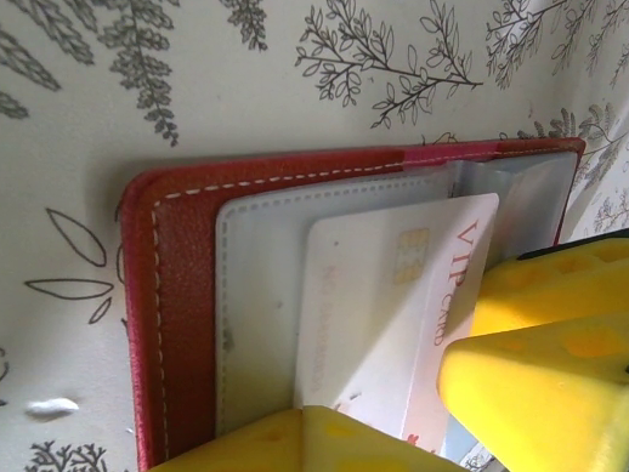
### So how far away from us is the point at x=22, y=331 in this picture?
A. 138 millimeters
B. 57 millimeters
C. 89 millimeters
B.

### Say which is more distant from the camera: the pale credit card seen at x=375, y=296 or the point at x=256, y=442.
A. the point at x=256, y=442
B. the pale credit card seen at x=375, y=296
B.

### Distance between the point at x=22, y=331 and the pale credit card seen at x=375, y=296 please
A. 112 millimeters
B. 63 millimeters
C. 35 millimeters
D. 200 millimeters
B.

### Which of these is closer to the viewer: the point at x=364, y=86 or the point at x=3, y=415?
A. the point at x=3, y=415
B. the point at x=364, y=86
A.

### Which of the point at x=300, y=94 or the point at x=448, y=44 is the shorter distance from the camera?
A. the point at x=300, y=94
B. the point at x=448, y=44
A.

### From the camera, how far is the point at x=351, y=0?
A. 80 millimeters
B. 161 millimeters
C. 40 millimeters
A.

